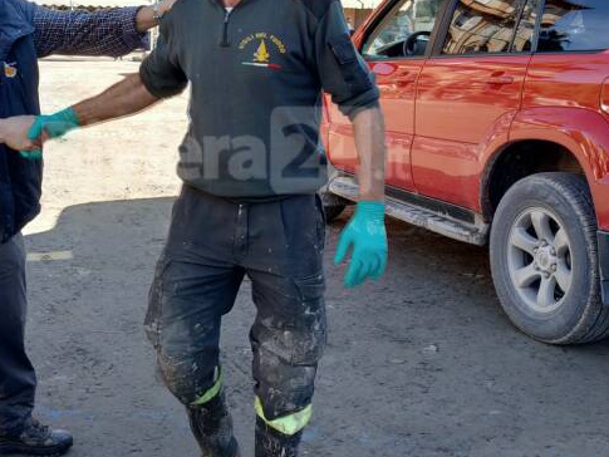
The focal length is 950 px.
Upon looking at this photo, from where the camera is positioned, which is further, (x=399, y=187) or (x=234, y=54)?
(x=399, y=187)

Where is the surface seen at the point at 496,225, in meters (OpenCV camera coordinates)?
(0.95, -0.02, 4.83)

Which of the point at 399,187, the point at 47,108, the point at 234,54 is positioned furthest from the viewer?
the point at 47,108

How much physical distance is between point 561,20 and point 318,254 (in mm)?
2390

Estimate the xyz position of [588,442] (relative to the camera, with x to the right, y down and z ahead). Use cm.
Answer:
(102, 76, 359)

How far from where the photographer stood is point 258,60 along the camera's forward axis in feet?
8.58

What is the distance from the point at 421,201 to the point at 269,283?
9.59ft

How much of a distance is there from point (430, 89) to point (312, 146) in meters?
2.75

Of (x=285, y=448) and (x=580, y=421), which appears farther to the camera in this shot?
(x=580, y=421)

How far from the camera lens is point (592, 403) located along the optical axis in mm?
3941

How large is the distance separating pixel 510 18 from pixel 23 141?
9.71 feet

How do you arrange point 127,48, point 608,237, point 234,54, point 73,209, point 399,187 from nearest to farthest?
1. point 234,54
2. point 127,48
3. point 608,237
4. point 399,187
5. point 73,209

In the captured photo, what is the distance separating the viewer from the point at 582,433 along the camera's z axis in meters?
3.66

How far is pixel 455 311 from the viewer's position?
5.06 m

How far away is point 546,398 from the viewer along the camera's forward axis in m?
3.97

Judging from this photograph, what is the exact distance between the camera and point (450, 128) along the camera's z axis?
514 centimetres

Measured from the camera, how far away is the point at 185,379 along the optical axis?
2817 millimetres

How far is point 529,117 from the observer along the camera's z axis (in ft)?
14.8

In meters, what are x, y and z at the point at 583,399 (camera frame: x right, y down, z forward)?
(1.11, 0.68, 3.98)

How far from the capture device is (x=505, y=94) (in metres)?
4.70

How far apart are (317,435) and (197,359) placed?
899mm

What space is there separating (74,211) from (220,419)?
4527mm
